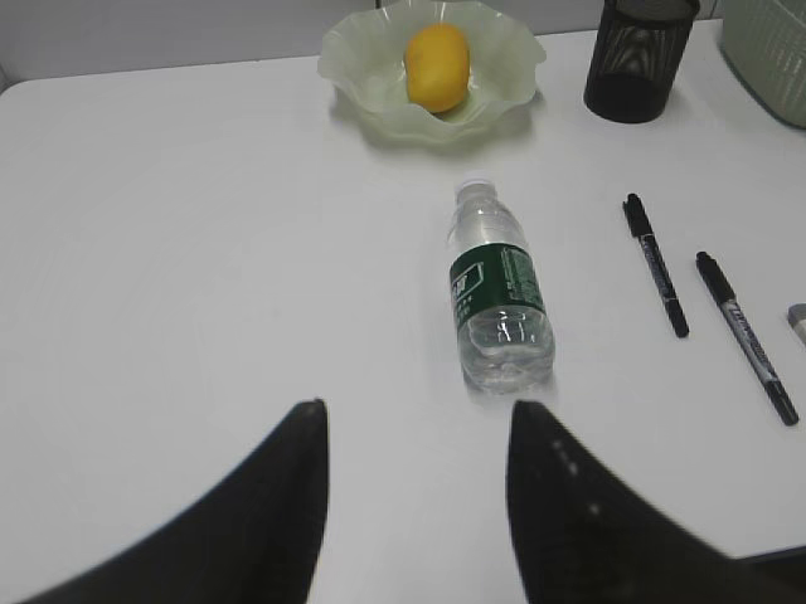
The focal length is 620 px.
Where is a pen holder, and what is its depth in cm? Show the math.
Pixel: (636, 55)
Edges: (595, 47), (678, 66)
Apparent size = sqrt((678 - 595)**2 + (66 - 47)**2) = 85 px
Real size ~ 7.6 cm
Depth = focal length * real size / apparent size = 620 * 7.6 / 85 = 55.4 cm
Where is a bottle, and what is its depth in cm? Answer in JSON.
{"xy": [498, 302], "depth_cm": 38.2}
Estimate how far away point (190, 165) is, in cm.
56.4
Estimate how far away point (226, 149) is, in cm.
57.9
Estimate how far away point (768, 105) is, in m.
0.609
